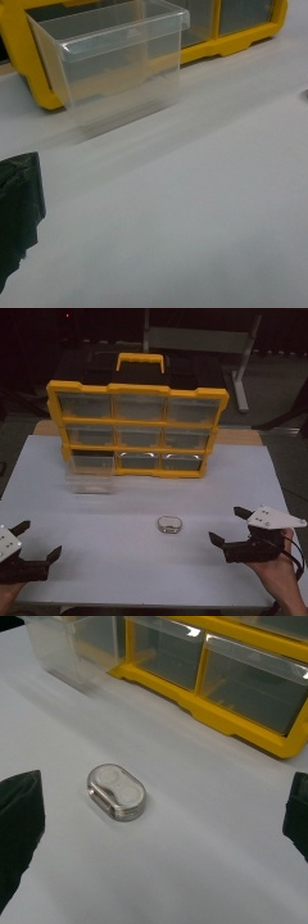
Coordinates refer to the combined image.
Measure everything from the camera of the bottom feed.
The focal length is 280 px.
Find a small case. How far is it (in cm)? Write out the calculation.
Location: (116, 792)
Edge pixels: (91, 772), (141, 813)
Apparent span = √((141 - 91)² + (813 - 772)²) = 65 px
Real span ≈ 6.4 cm
Depth = focal length × real span / apparent span = 280 × 6.4 / 65 = 27.6 cm
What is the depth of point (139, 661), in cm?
39.9
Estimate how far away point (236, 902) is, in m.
0.21
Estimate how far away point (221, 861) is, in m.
0.23
